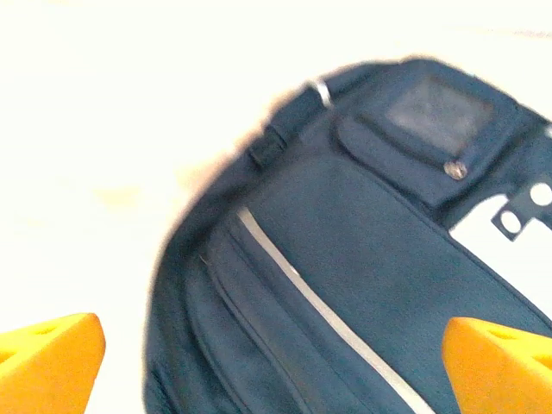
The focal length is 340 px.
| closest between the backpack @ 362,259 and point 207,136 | the backpack @ 362,259 |
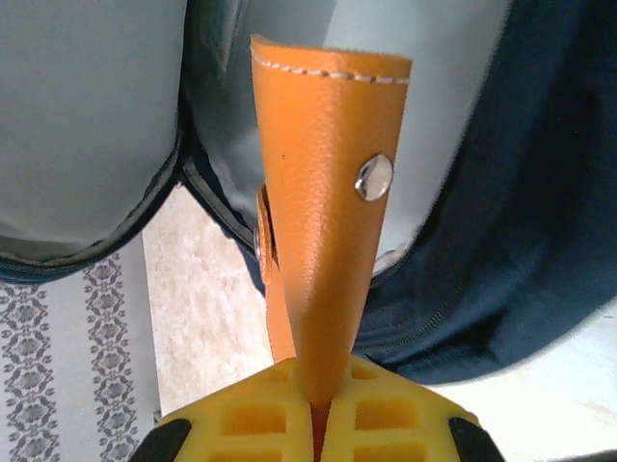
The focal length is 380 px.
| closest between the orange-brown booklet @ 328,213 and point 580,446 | the orange-brown booklet @ 328,213 |
